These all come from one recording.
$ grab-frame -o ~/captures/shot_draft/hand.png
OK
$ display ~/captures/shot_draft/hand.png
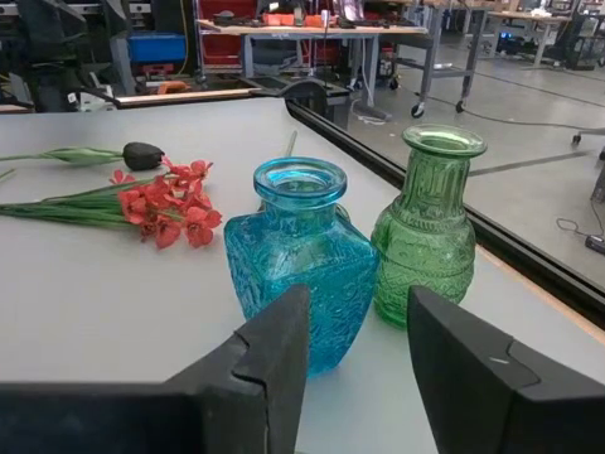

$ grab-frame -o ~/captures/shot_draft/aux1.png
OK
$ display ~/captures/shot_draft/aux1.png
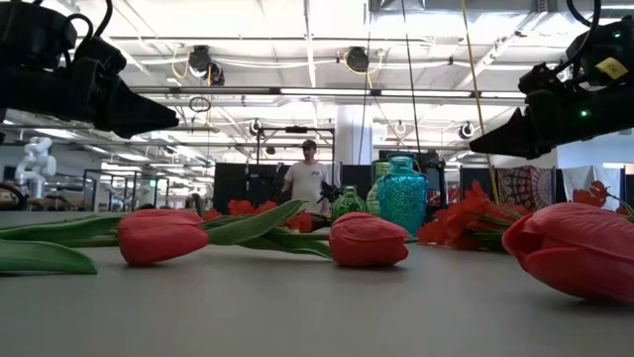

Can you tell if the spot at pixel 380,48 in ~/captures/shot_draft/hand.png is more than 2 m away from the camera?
Yep

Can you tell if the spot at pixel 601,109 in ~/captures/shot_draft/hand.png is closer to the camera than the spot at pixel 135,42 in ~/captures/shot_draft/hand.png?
Nope

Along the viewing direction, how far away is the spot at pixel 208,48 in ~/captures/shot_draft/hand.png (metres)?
~4.02 m

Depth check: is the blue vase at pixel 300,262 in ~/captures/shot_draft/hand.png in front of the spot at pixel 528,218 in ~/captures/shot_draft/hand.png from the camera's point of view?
Yep

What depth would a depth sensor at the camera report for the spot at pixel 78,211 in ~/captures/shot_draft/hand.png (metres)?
~0.40 m

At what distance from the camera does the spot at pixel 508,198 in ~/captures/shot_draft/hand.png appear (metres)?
~2.54 m

